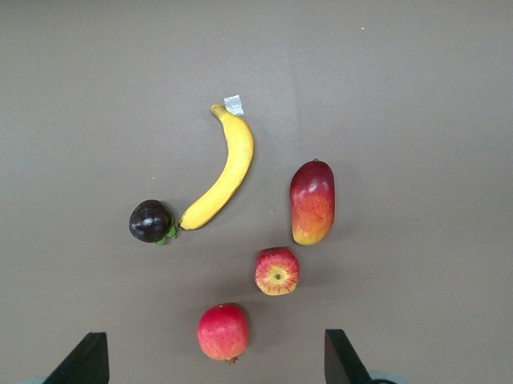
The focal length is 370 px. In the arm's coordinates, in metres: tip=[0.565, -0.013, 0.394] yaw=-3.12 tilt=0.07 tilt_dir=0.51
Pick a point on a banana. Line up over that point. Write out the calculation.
Banana: at (204, 210)
Spot straight below the gripper: (251, 209)
Gap right in the picture ≈ -0.066 m
Gap up in the picture ≈ 0.005 m
Picture right, in the arm's axes = (cos(yaw), sin(yaw)) = (cos(-3.12), sin(-3.12)) = (-1.000, -0.022)
Picture up, in the arm's axes = (-sin(yaw), cos(yaw)) = (0.022, -1.000)
Move = gap right × picture right + gap up × picture up = -0.066 × (-1.000, -0.022) + 0.005 × (0.022, -1.000) = (0.066, -0.004) m
New position = tip + move = (0.565, -0.013) + (0.066, -0.004) = (0.631, -0.017) m
Length of the move = √(0.066² + (-0.004)²) = 0.066 m
Lined up to begin with (within 0.02 m)? 0.066 ≥ 0.02, so no
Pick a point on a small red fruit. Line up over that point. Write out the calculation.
Small red fruit: at (223, 333)
Spot straight below the gripper: (251, 209)
Gap right in the picture ≈ -0.041 m
Gap up in the picture ≈ -0.168 m
Picture right, in the arm's axes = (cos(yaw), sin(yaw)) = (cos(-3.12), sin(-3.12)) = (-1.000, -0.022)
Picture up, in the arm's axes = (-sin(yaw), cos(yaw)) = (0.022, -1.000)
Move = gap right × picture right + gap up × picture up = -0.041 × (-1.000, -0.022) + (-0.168) × (0.022, -1.000) = (0.037, 0.169) m
New position = tip + move = (0.565, -0.013) + (0.037, 0.169) = (0.602, 0.156) m
Length of the move = √(0.037² + 0.169²) = 0.173 m
Lined up to begin with (within 0.02 m)? 0.173 ≥ 0.02, so no
